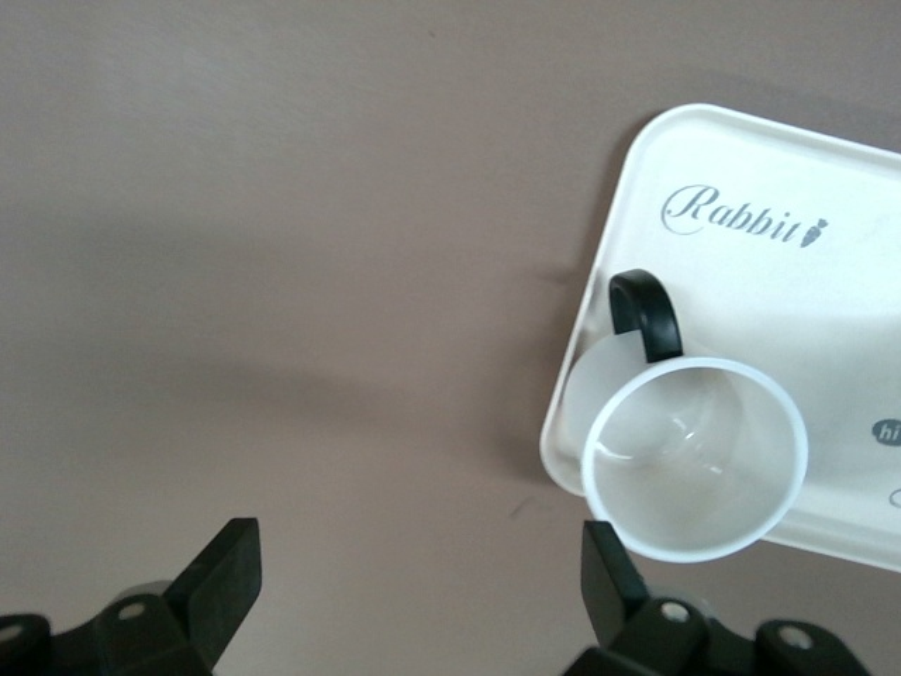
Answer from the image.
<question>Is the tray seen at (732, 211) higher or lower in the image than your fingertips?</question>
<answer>higher</answer>
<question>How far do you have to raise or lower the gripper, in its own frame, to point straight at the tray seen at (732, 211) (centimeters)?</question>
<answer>up: 12.1 cm</answer>
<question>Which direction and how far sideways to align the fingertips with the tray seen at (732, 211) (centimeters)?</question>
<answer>right: 15.9 cm</answer>
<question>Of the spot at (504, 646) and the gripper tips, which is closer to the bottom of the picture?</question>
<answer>the spot at (504, 646)</answer>
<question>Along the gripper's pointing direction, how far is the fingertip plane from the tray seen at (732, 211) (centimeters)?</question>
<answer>13.7 cm</answer>
